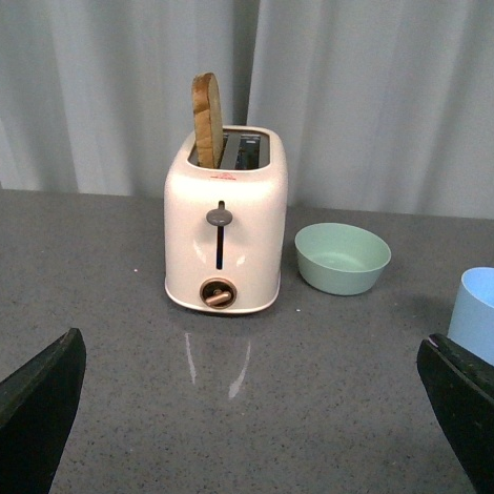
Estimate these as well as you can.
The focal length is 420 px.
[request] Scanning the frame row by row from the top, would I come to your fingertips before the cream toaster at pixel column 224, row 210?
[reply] No
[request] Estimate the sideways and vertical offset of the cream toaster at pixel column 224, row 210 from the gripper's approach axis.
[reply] Right: 0.004 meters / down: 0.087 meters
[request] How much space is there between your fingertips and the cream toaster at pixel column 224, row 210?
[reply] Roughly 0.294 meters
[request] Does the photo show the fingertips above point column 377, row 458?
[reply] Yes
